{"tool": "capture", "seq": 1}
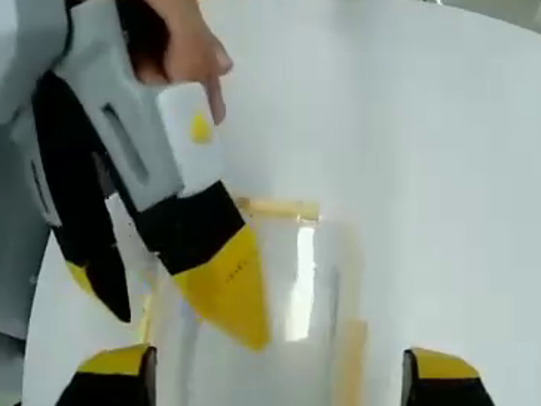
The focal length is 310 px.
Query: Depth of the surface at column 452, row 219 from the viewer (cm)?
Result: Approx. 23.2 centimeters.
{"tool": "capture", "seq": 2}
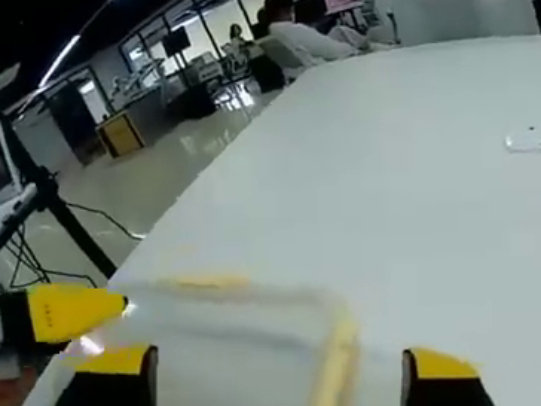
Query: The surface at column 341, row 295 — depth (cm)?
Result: Approx. 21.7 centimeters.
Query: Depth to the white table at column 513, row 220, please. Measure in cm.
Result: Approx. 19.2 centimeters.
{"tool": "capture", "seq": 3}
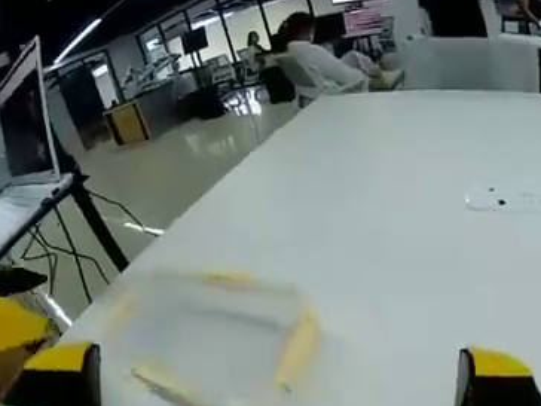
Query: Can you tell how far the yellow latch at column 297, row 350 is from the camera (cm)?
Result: Approx. 26.3 centimeters.
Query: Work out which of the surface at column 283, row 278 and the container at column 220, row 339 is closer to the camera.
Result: The container at column 220, row 339.
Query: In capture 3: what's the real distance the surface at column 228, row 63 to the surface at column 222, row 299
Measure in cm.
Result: Approx. 493.3 centimeters.
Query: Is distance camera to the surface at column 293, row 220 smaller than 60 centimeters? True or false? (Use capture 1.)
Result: True.
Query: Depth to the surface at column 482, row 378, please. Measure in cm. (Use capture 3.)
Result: Approx. 6.6 centimeters.
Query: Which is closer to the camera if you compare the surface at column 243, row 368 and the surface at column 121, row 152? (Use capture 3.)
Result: The surface at column 243, row 368.
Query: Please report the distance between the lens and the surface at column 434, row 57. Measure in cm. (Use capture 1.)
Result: Approx. 32.9 centimeters.
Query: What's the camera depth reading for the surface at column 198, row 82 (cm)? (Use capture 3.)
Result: Approx. 457.0 centimeters.
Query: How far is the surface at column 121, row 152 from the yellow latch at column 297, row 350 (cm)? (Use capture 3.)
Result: Approx. 468.4 centimeters.
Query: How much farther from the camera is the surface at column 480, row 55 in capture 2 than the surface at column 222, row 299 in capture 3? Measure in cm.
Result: 16.0 centimeters.
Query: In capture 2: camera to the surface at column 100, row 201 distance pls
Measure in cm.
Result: Approx. 317.2 centimeters.
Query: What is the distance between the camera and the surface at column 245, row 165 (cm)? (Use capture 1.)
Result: Approx. 27.4 centimeters.
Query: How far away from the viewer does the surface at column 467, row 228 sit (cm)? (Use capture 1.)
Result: Approx. 22.7 centimeters.
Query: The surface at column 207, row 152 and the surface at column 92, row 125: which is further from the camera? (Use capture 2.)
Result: The surface at column 92, row 125.
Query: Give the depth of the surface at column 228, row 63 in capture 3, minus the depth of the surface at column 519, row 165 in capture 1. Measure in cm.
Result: 439.2 centimeters.
